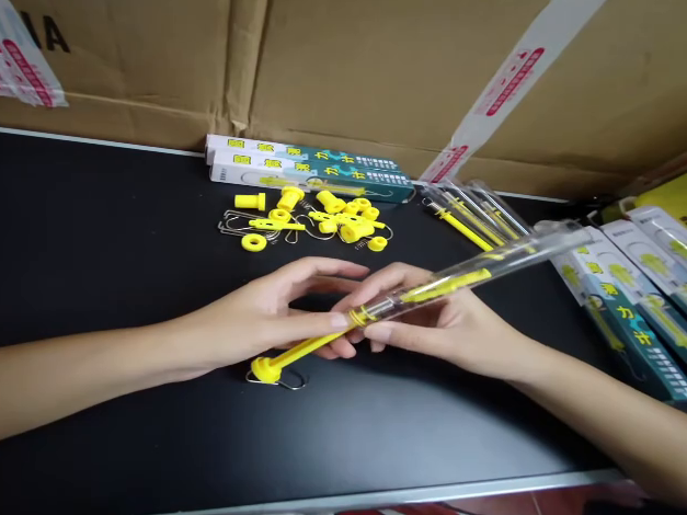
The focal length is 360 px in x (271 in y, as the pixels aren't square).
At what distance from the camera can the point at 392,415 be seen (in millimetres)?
336

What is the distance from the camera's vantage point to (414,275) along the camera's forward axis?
23.4cm

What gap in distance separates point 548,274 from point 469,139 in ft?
0.721

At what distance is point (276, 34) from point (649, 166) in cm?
52.2

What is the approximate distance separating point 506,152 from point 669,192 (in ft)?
0.658

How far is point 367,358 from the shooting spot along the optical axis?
12.39 inches

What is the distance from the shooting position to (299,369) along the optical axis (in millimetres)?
279

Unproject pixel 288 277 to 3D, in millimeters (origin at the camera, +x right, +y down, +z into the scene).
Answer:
(-38, 17, 237)

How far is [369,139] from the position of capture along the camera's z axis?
0.400 m

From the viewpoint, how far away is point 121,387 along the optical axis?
18.3 cm

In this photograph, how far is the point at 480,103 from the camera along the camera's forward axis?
366 millimetres

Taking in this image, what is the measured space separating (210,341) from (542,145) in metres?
0.459

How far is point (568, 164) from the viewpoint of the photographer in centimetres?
48.3

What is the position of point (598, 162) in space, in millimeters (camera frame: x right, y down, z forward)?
(319, -162, 486)

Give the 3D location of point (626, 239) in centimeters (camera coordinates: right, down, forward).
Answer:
(32.0, -3.1, 45.3)

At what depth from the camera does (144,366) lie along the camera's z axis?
0.598ft
